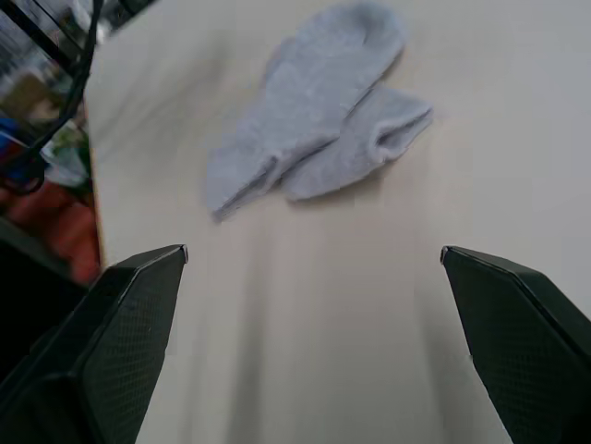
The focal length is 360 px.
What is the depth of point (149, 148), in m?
0.304
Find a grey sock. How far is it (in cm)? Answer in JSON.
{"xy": [379, 133], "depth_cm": 17.7}
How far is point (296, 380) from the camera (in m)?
0.142
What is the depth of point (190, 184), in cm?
24.6
